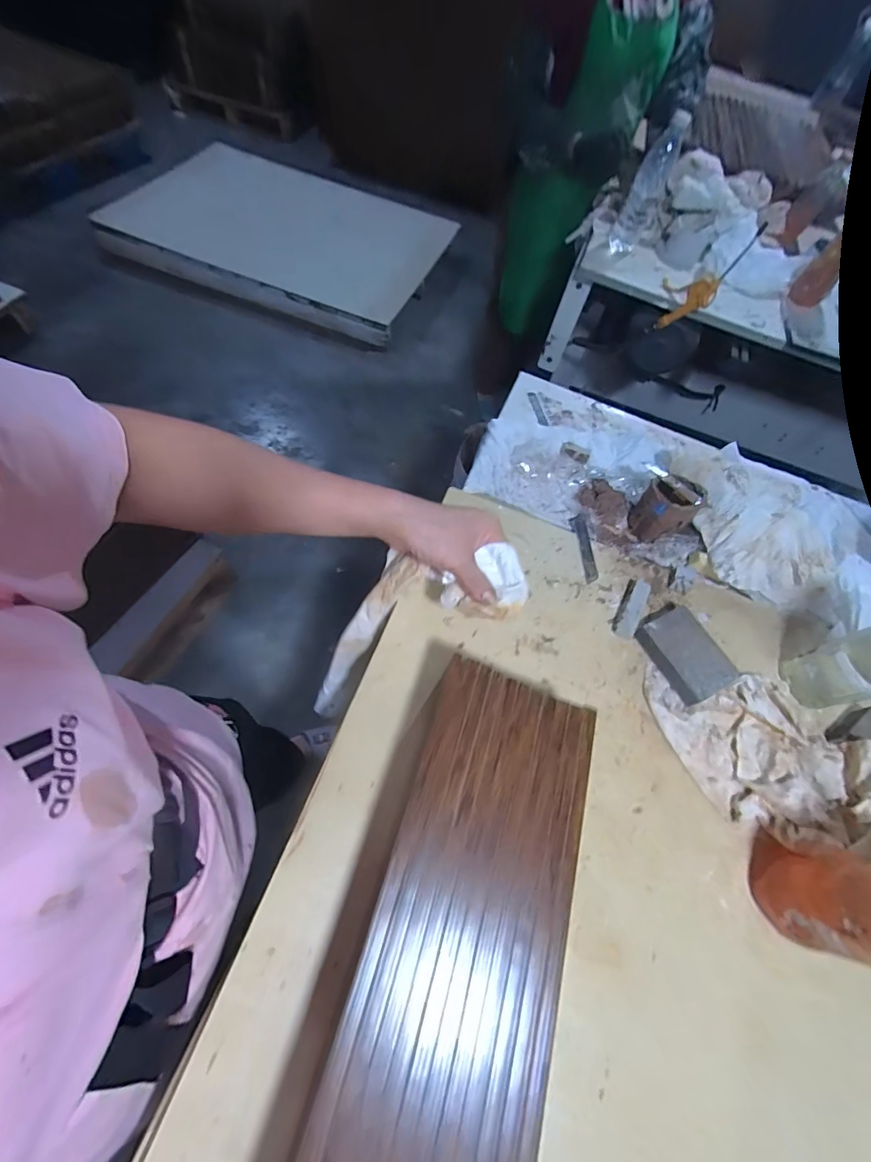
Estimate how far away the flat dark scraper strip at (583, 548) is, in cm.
57.8
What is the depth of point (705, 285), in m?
0.846
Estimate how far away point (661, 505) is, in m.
0.554
